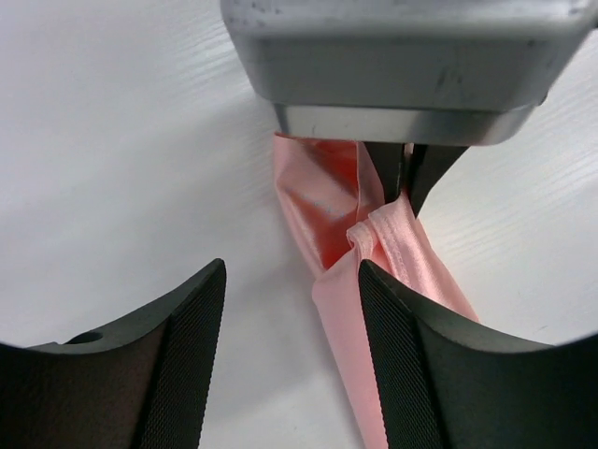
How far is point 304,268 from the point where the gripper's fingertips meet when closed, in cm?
6.9

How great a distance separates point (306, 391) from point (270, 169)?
0.445 ft

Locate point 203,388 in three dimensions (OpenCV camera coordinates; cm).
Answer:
(-3.0, 5.1, 11.4)

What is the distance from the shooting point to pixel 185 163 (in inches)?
8.06

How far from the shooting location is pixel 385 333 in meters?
0.112

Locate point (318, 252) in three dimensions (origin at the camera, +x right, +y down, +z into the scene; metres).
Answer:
(0.010, 0.014, 0.200)

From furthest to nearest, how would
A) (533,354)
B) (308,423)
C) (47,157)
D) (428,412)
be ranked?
(308,423), (47,157), (428,412), (533,354)

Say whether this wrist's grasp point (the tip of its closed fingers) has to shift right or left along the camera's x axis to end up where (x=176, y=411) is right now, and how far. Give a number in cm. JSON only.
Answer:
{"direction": "left", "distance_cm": 2.7}

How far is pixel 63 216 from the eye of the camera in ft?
0.653

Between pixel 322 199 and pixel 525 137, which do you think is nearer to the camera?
pixel 322 199

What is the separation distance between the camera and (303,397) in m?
0.224

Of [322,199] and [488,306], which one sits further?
[488,306]

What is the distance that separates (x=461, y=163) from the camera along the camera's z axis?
22.4 centimetres

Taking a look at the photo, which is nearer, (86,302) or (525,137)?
(86,302)

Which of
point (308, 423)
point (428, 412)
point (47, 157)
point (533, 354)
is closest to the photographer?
point (533, 354)

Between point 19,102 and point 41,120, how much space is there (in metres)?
0.014

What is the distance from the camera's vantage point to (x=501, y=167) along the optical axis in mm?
227

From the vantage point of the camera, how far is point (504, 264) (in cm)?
23.3

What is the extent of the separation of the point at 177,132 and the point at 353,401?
0.603 ft

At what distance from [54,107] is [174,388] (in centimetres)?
17.9

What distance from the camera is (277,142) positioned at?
20.7 centimetres

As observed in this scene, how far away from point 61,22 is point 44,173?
0.080 metres

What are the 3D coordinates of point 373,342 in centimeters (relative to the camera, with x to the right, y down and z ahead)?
(2.6, 4.2, 13.1)

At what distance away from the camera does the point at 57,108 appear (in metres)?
0.194

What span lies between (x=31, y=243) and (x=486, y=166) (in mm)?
268

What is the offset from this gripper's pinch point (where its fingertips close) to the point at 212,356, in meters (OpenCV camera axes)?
(-0.026, 0.026, -0.025)

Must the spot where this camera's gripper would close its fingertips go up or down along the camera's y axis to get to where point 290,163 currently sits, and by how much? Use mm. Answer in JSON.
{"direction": "up", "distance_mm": 53}
